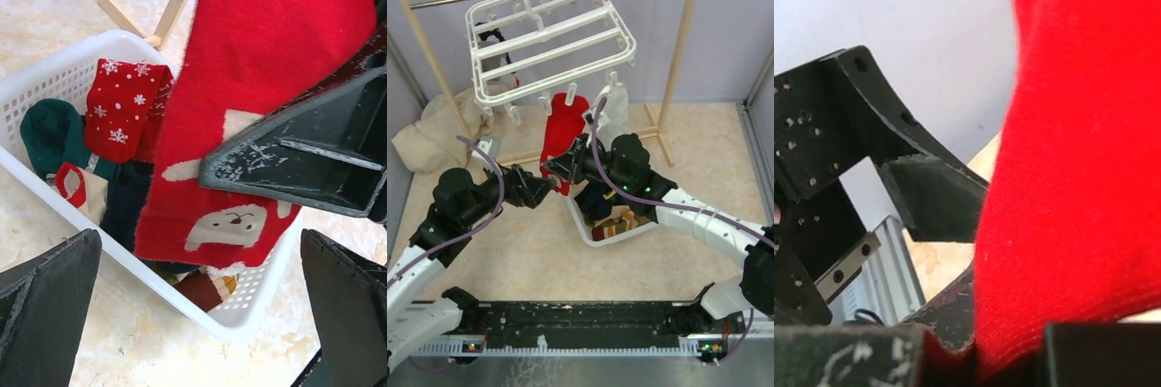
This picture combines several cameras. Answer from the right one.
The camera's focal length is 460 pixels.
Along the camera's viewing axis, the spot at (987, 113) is 729 mm out.
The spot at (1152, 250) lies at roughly 69 mm from the camera.
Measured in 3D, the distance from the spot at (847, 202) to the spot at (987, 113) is 522 mm.
